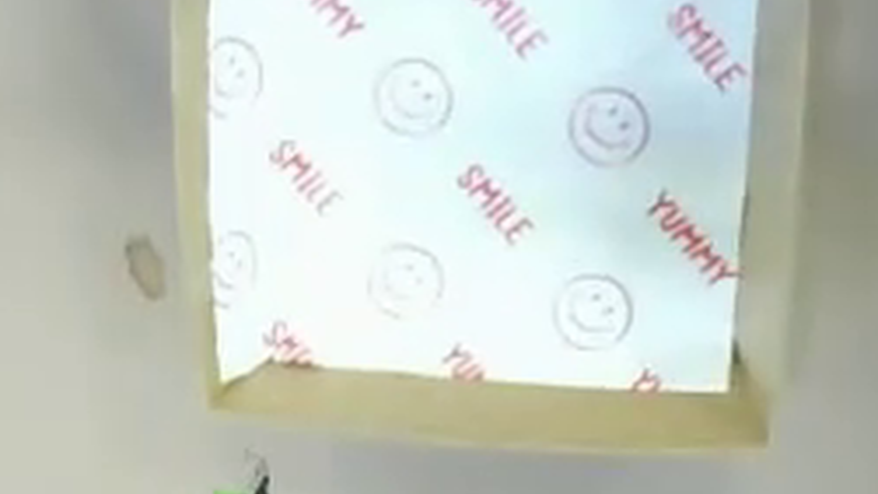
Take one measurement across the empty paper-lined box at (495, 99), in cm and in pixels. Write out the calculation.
Actual size ≈ 14.1 cm
Edge pixels: (176, 99), (806, 99)
Apparent size = 806 − 176 = 630 px
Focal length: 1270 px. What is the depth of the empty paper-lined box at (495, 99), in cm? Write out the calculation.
Depth = focal length × actual size / apparent size = 1270 × 14.1 / 630 = 28.4 cm
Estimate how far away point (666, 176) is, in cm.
28.5
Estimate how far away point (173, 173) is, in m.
0.300
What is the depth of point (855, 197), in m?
0.286
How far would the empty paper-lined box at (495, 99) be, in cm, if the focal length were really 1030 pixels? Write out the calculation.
Depth = focal length × actual size / apparent size = 1030 × 14.1 / 630 = 23.1 cm
